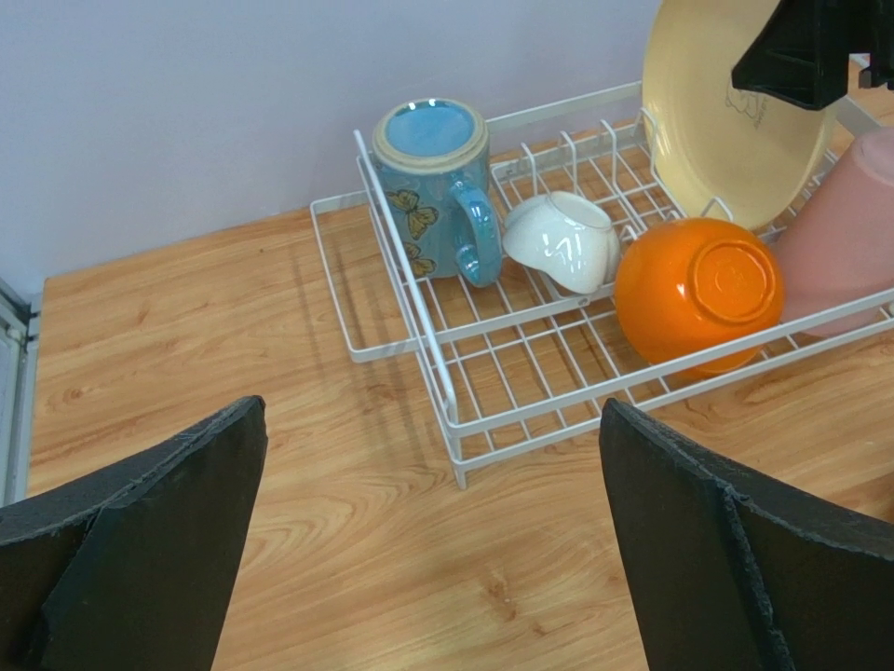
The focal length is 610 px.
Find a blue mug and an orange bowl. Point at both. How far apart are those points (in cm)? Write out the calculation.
Blue mug: at (432, 133), depth: about 42.9 cm
Orange bowl: at (697, 290), depth: about 38.4 cm
Gap in the image plane: about 20.5 cm
Depth gap = 42.9 - 38.4 = 4.5 cm
Straight-line distance = sqrt(gap in the image plane^2 + depth gap^2) = sqrt(20.5^2 + 4.5^2) = 21.0 cm
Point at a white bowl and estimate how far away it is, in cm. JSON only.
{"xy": [561, 240], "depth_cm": 43.6}
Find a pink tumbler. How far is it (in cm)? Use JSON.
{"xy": [855, 236], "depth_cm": 37.8}
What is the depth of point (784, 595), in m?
0.07
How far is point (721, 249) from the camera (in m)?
0.39
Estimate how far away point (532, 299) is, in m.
0.53
